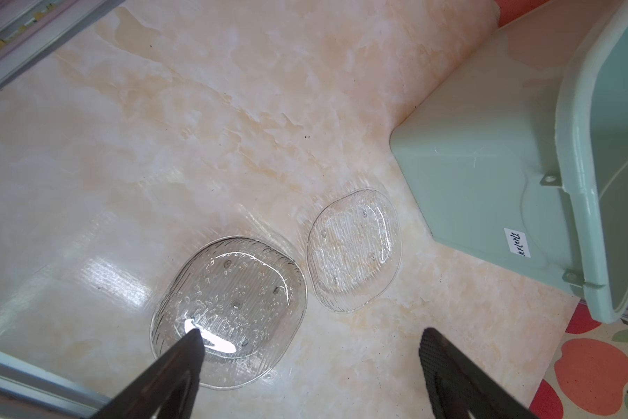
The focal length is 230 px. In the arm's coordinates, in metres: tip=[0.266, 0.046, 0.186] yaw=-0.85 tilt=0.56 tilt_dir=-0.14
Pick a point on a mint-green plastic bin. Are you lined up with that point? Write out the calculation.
Mint-green plastic bin: at (524, 149)
Spot straight below the gripper: (239, 238)
Offset right in the image ≈ 0.196 m
Offset up in the image ≈ 0.081 m
Image right, in the arm's axes = (cos(yaw), sin(yaw)) = (cos(-0.85), sin(-0.85)) = (0.660, -0.751)
Image up, in the arm's axes = (-sin(yaw), cos(yaw)) = (0.751, 0.660)
Move = offset right · image right + offset up · image up = 0.196 · (0.660, -0.751) + 0.081 · (0.751, 0.660) = (0.190, -0.094) m
New position = tip + move = (0.266, 0.046) + (0.190, -0.094) = (0.456, -0.048) m
Distance to move = √(0.190² + (-0.094)²) = 0.212 m
Lined up (within 0.02 m)? 0.212 ≥ 0.02, so no
